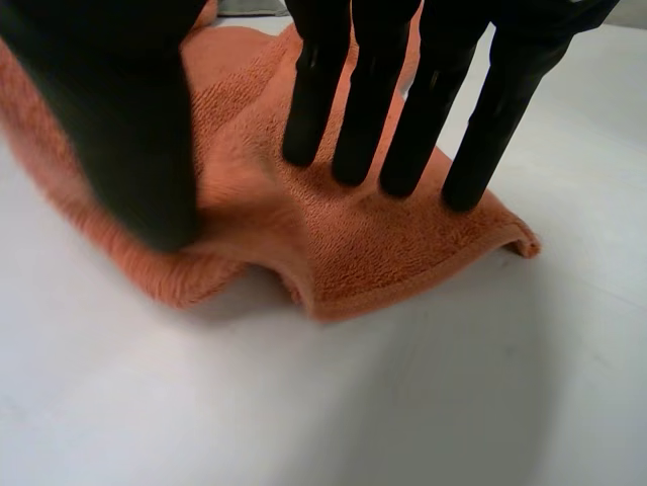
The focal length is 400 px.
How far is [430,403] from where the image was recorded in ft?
0.381

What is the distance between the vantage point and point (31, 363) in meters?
0.127

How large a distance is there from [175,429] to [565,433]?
109 mm

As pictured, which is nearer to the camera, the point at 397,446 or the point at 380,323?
the point at 397,446

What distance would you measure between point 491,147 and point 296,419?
99 mm

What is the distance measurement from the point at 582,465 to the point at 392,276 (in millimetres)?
72

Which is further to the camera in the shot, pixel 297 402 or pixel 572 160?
pixel 572 160

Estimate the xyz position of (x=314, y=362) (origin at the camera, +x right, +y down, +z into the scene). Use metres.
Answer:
(-0.002, 0.039, 0.126)

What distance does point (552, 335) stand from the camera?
13.5 cm

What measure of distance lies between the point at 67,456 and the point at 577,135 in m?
0.301

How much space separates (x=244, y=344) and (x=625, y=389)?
119mm

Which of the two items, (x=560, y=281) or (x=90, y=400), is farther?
(x=560, y=281)

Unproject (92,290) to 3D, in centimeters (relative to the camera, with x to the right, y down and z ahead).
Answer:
(-8.6, 1.9, 15.0)

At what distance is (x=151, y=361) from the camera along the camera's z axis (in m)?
0.125

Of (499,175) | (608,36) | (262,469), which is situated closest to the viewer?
(262,469)

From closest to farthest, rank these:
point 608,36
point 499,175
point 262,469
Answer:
point 262,469
point 499,175
point 608,36

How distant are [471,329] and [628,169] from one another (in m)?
0.162

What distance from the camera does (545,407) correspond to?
0.115 m

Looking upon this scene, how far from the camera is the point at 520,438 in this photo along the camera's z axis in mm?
109

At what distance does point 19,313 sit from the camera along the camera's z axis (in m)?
0.142

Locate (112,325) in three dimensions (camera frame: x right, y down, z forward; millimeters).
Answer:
(-72, 30, 137)

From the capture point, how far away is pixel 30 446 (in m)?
0.108

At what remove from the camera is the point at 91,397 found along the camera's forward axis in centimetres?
11.8
